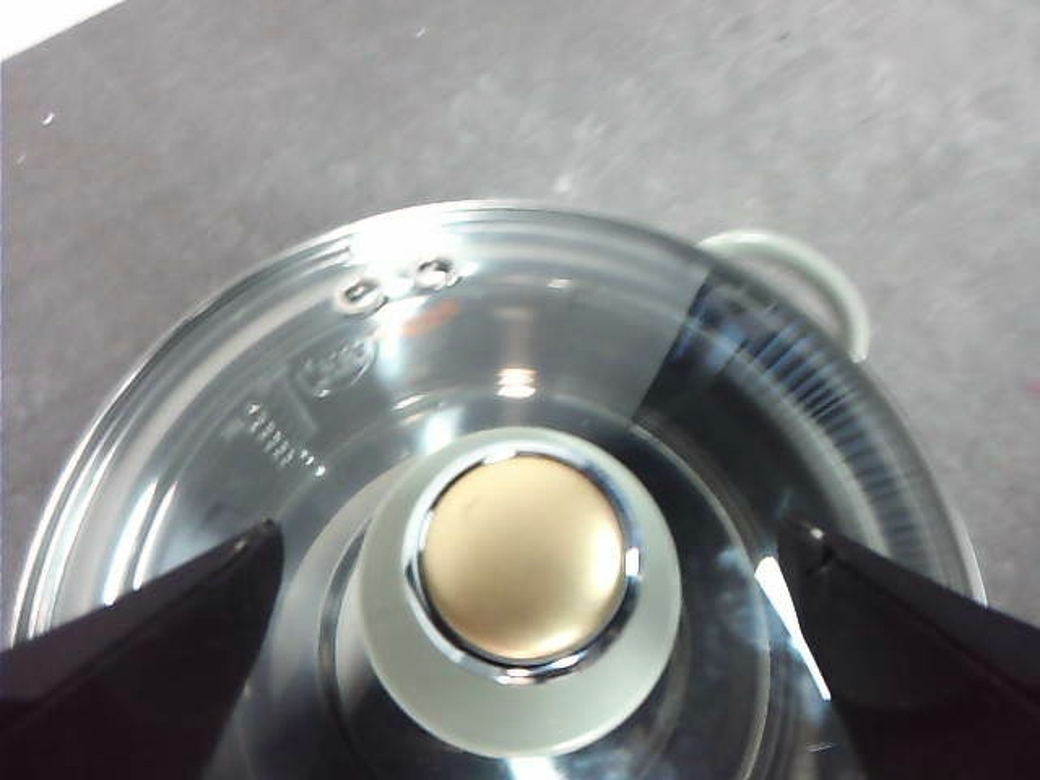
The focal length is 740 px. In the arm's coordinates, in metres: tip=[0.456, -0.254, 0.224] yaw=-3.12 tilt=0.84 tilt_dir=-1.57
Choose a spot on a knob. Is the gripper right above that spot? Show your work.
Knob: at (520, 561)
Where the gripper would land: (531, 550)
Gap right in the picture ~ -0.002 m
Gap up in the picture ~ -0.002 m
Picture right, in the arm's axes = (cos(yaw), sin(yaw)) = (cos(-3.12), sin(-3.12)) = (-1.000, -0.022)
Picture up, in the arm's axes = (-sin(yaw), cos(yaw)) = (0.022, -1.000)
Move = gap right * picture right + gap up * picture up = -0.002 * (-1.000, -0.022) + (-0.002) * (0.022, -1.000) = (0.002, 0.002) m
New position = tip + move = (0.456, -0.254) + (0.002, 0.002) = (0.458, -0.252) m
Distance to move = sqrt(0.002**2 + 0.002**2) = 0.003 m
Lined up (within 0.02 m)? 0.003 < 0.02, so yes
